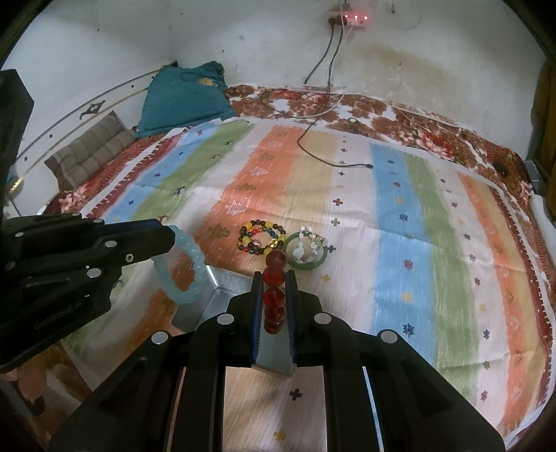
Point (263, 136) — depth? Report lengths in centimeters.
60.1

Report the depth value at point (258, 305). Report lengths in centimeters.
8.9

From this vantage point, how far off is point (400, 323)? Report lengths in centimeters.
24.5

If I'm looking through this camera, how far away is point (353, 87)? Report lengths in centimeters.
77.7

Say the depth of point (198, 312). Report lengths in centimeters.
24.8

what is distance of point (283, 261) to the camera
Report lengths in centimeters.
13.3

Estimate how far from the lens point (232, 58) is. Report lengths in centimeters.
83.4

